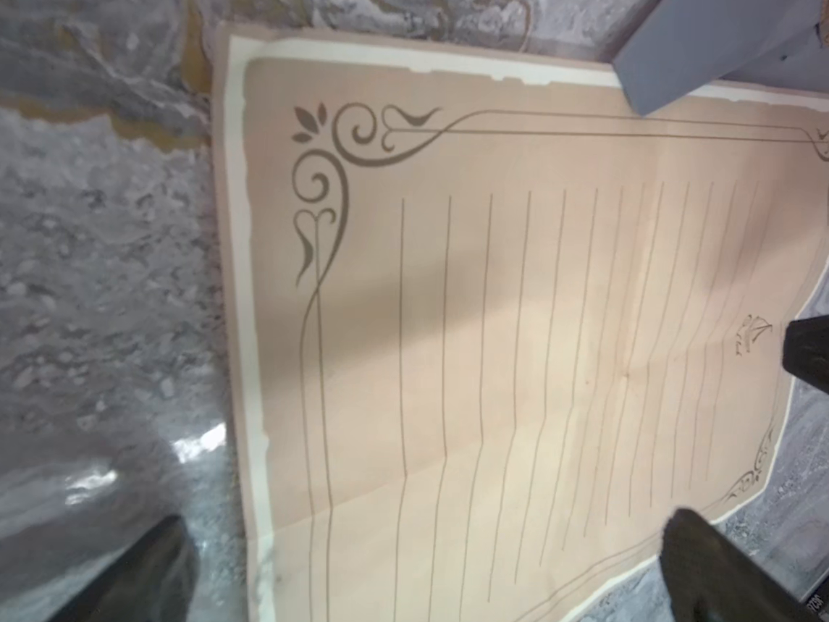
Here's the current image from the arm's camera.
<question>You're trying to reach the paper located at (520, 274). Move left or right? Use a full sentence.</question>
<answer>To reach the paper located at (520, 274), the hand has to go right.</answer>
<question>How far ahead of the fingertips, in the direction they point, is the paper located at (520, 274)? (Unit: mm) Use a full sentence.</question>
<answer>Only counting the approach direction, the paper located at (520, 274) is forward of the fingertip plane by 54 mm.</answer>
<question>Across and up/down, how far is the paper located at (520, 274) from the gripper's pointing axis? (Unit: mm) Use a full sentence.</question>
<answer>The in-plane displacement from the gripper axis to the paper located at (520, 274) amounts to 24 mm to the right and 25 mm up.</answer>
